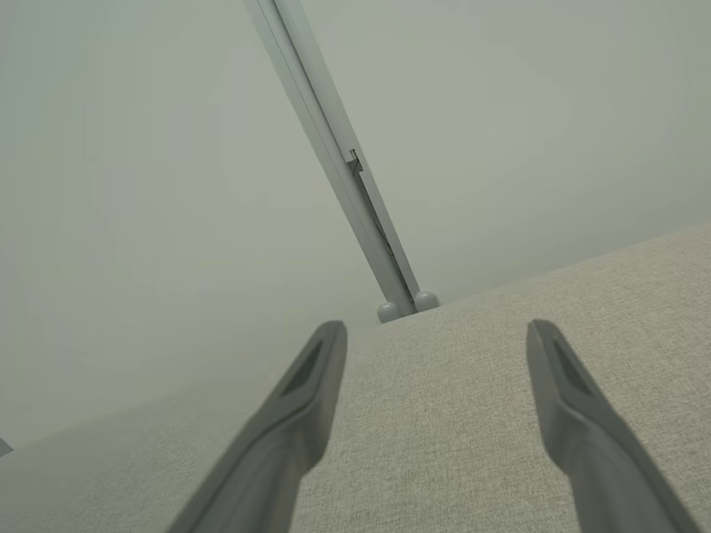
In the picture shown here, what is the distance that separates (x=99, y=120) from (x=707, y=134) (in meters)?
0.909

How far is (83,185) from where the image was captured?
79.6 cm

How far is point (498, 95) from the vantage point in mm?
631

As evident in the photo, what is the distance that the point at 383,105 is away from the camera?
0.668 metres

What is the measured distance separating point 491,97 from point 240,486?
26.17 inches

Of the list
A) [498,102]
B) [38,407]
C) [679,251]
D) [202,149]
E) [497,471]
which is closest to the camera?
[497,471]

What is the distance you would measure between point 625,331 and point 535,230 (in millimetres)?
441

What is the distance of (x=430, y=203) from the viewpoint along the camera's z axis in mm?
714

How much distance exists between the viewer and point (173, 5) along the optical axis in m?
0.668

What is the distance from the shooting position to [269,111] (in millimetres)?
704

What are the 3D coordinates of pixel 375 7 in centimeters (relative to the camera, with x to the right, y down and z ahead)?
(2.9, -34.6, 61.9)

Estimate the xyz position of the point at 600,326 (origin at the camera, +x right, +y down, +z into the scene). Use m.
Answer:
(0.178, 0.044, 0.301)

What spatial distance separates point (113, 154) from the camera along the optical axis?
768 mm

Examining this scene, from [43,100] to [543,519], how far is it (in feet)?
2.825

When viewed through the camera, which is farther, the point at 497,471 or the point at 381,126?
the point at 381,126

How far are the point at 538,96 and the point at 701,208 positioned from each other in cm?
32.0

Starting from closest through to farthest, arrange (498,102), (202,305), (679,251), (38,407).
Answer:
1. (679,251)
2. (498,102)
3. (202,305)
4. (38,407)

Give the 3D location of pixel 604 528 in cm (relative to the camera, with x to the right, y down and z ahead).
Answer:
(3.8, 4.0, 6.1)

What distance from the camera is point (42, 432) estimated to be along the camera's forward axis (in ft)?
3.433

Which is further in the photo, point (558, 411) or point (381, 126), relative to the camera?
point (381, 126)

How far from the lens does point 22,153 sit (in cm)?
78.8

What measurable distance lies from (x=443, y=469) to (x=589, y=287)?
0.210 meters
